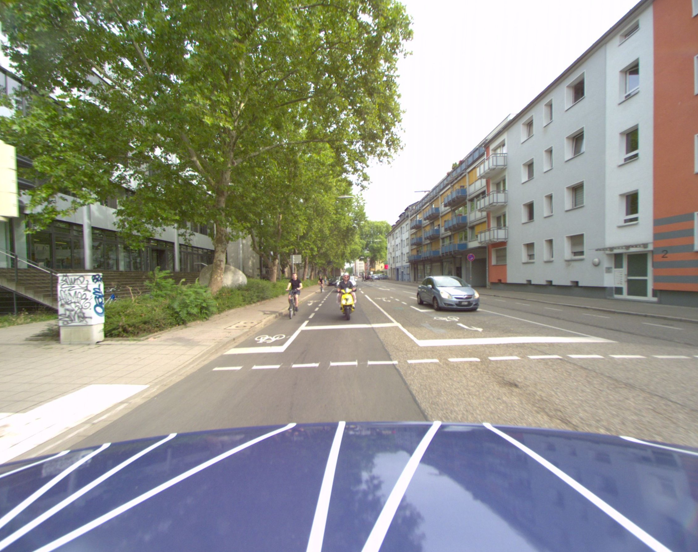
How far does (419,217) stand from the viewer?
4476cm

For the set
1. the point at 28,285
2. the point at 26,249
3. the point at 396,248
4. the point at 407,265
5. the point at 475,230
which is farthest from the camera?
the point at 396,248

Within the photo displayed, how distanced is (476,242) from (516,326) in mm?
20411

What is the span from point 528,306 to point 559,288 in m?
4.61

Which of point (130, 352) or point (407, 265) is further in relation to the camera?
point (407, 265)

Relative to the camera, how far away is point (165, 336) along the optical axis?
7.47 meters

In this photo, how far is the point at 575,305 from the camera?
44.0ft

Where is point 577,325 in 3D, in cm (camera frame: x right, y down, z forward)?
(716, 156, 898)

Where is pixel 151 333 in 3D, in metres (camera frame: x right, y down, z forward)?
(-5.12, 1.48, 7.17)

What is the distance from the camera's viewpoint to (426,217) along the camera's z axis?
39968mm

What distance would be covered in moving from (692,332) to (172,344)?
1390 cm

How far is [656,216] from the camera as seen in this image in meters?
11.5

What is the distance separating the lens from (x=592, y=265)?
1447 centimetres

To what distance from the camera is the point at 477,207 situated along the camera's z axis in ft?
89.8

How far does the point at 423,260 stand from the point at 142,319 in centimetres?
4116

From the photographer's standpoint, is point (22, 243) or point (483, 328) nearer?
point (483, 328)

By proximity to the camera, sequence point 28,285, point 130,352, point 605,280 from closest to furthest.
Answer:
1. point 130,352
2. point 28,285
3. point 605,280

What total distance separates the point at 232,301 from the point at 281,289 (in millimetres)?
9399

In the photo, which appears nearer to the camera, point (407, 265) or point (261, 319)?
point (261, 319)

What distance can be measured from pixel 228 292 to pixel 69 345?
6.15 meters

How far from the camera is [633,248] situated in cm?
1243

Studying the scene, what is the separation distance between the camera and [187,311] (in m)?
8.21

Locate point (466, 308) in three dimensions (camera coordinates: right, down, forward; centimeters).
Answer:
(441, 122, 1069)
